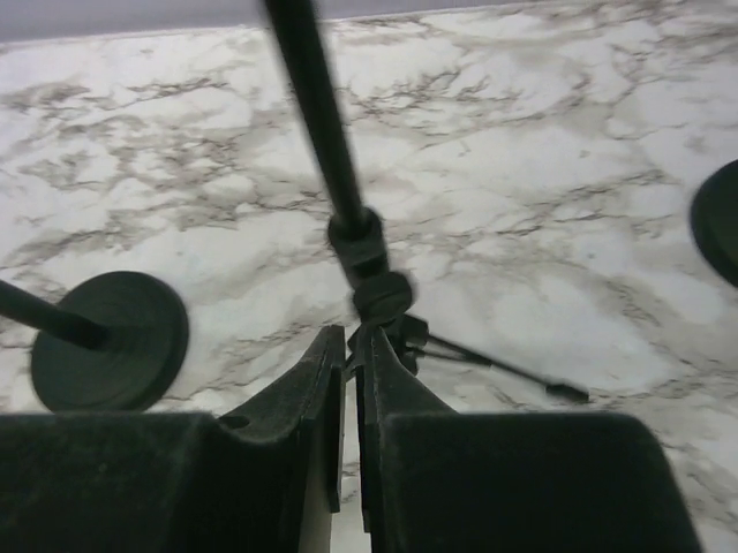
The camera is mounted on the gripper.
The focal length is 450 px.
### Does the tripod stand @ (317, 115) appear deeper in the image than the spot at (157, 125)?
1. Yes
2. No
2

